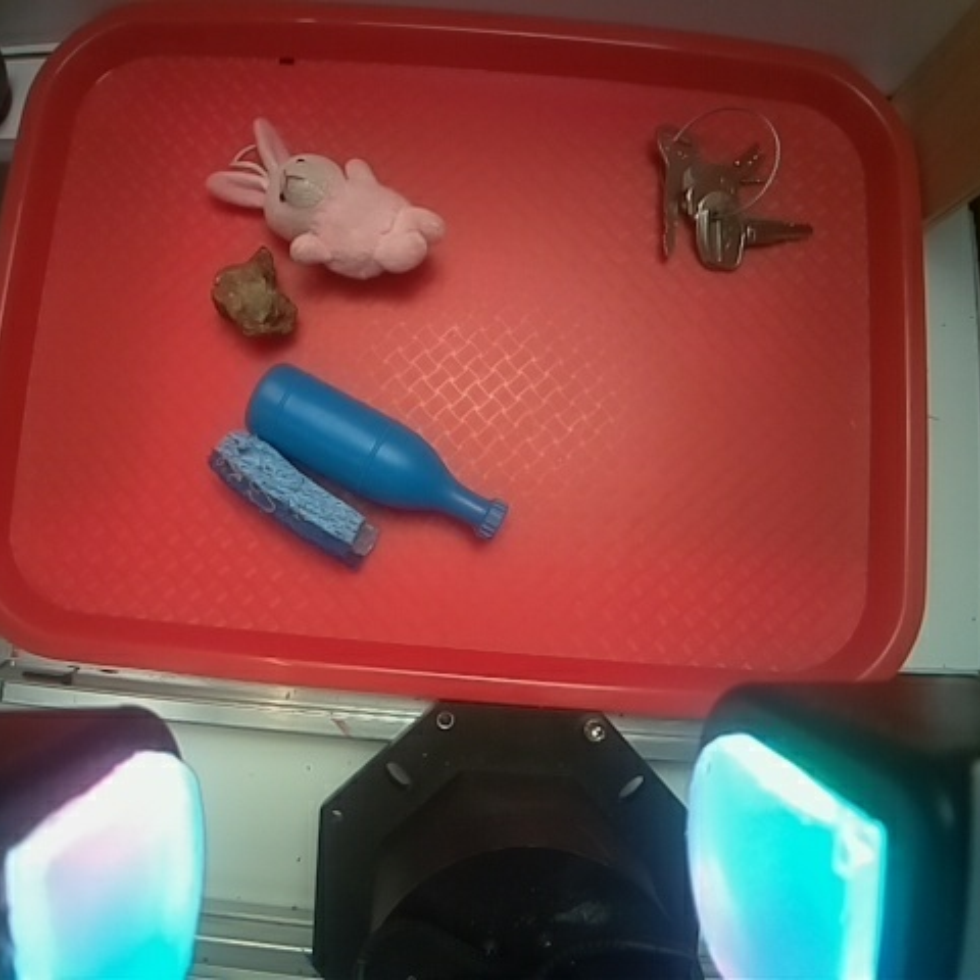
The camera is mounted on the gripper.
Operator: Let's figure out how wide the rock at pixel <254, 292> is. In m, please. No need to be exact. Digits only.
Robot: 0.03
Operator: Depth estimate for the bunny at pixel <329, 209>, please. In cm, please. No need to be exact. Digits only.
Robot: 27
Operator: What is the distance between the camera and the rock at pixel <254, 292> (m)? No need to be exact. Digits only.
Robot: 0.27
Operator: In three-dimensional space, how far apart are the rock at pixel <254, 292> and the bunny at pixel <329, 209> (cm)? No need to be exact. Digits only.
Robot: 5
